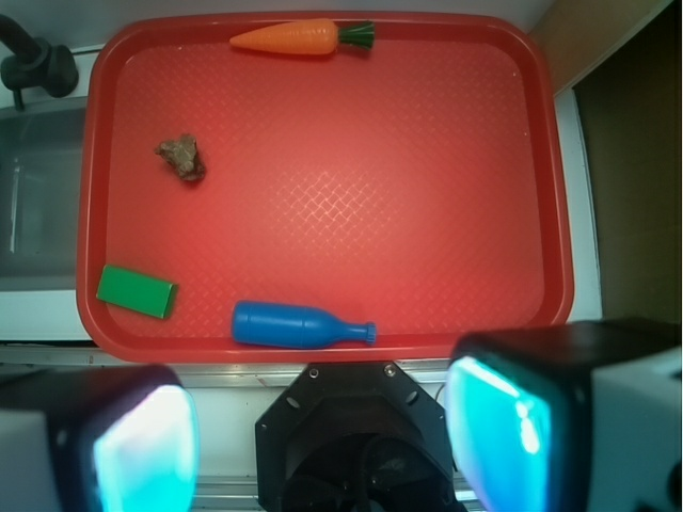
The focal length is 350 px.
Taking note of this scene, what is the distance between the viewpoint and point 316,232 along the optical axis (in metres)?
0.29

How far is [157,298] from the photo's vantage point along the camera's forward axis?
10.59 inches

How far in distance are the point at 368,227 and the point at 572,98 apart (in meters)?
0.24

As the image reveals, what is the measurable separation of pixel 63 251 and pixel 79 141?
3.85 inches

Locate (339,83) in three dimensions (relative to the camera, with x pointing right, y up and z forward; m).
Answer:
(0.014, 0.156, 0.305)

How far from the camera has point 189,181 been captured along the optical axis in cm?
29.4

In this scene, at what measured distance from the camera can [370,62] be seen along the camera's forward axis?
1.008 feet

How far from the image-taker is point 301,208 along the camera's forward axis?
0.29 meters

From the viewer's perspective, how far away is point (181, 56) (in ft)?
1.00

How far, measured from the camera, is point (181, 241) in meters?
0.29

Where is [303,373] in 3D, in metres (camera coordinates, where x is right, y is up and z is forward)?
(-0.016, -0.085, 0.264)

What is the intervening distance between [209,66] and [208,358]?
25.1 centimetres

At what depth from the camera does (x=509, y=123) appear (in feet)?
1.01

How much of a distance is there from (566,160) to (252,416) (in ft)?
1.16

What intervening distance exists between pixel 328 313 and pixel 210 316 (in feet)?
0.31

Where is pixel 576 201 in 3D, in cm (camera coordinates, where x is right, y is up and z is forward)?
(22.8, 5.4, 30.5)

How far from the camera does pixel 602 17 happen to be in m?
0.23

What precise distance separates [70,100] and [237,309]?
249 millimetres
